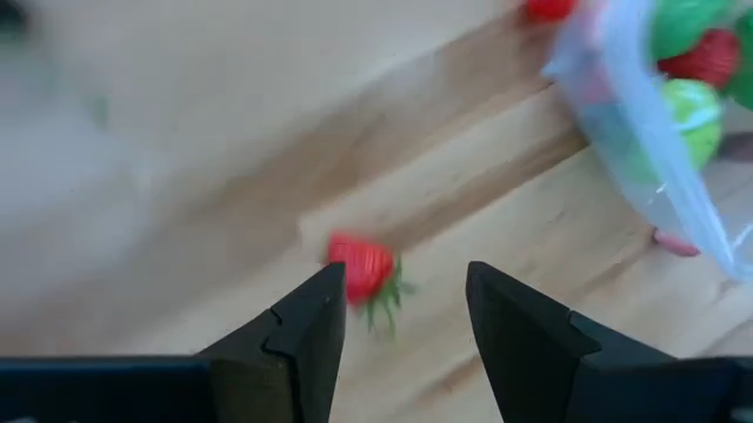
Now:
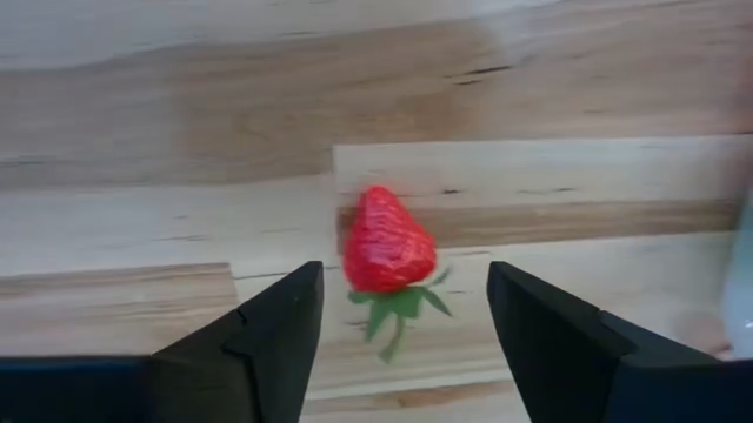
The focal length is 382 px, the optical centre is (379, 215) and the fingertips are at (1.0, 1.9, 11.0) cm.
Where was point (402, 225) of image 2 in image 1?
[359, 249]
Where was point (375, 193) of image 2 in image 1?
[337, 239]
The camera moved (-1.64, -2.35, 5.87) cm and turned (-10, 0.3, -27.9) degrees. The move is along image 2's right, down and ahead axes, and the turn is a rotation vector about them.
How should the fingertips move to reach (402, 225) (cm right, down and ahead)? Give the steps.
Match in image 1: (359, 249)
Lens distortion: small
Without the rotation = (359, 249) rotated by (10, -0.3, 27.9) degrees = (359, 171)
Parallax in y = 171 - 225 = -54 px
Pixels from centre = 171 - 215 = -44 px
Depth = (focal length × move down - pixels from centre × move ahead) / parallax = (382 × (-2.35) - (-44) × 5.87) / (-54) = (-897.7 - (-258.28)) / (-54) = -639.42 / (-54) = 11.8 cm
Right of the camera = (x - centre x) × depth / focal length = (402 - 379) × 11.8 / 382 = 0.7 cm
Down from the camera = (y - centre y) × depth / focal length = (225 - 215) × 11.8 / 382 = 0.3 cm
Offset = (right, down, depth) - fingertips = (0.7, 0.3, 11.8) - (1.0, 1.9, 11.0) = (-0.3, -1.6, 0.8) cm
Between the fingers? maybe
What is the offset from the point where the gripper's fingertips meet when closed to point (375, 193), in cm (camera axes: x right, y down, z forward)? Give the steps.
Match in image 1: (337, 239)
Lens distortion: small
Without the rotation = (337, 239) rotated by (10, -0.3, 27.9) degrees = (344, 152)
Parallax in y = 152 - 193 = -41 px
Pixels from centre = 152 - 215 = -63 px
Depth = (focal length × move down - pixels from centre × move ahead) / parallax = (382 × (-2.35) - (-63) × 5.87) / (-41) = (-897.7 - (-369.81)) / (-41) = -527.89 / (-41) = 12.9 cm
Right of the camera = (x - centre x) × depth / focal length = (375 - 379) × 12.9 / 382 = -0.1 cm
Down from the camera = (y - centre y) × depth / focal length = (193 - 215) × 12.9 / 382 = -0.7 cm
Offset = (right, down, depth) - fingertips = (-0.1, -0.7, 12.9) - (1.0, 1.9, 11.0) = (-1.1, -2.6, 1.9) cm
Between the fingers? no
